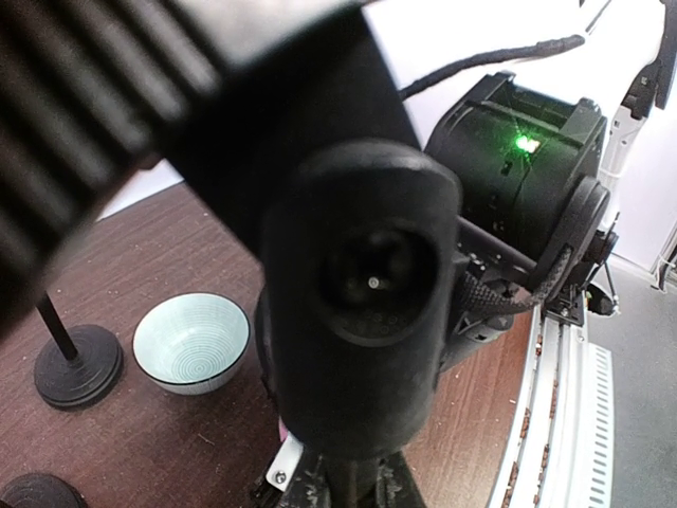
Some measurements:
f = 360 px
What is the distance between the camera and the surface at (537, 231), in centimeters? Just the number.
12.9
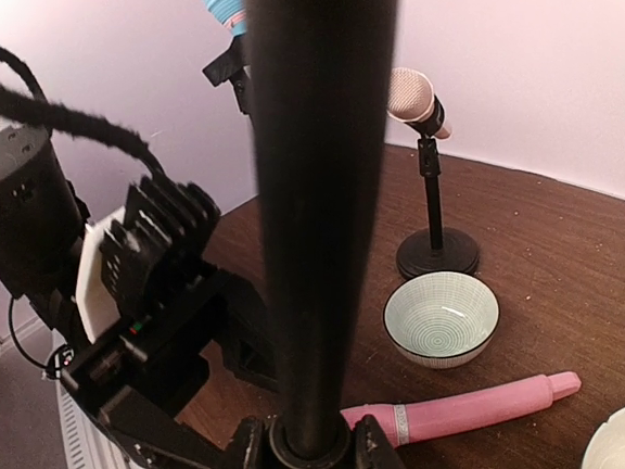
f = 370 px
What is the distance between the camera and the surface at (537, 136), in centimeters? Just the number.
56.4
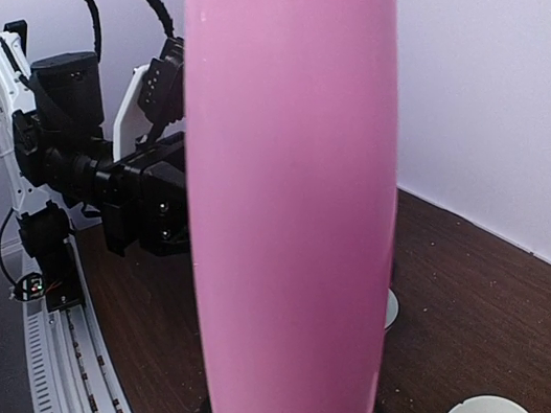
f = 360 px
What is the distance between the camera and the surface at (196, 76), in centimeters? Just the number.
5.2
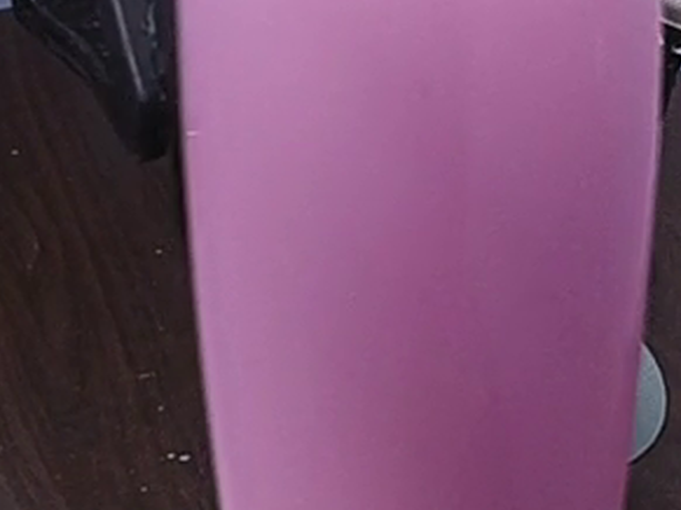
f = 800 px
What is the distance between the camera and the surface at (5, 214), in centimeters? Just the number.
48.8
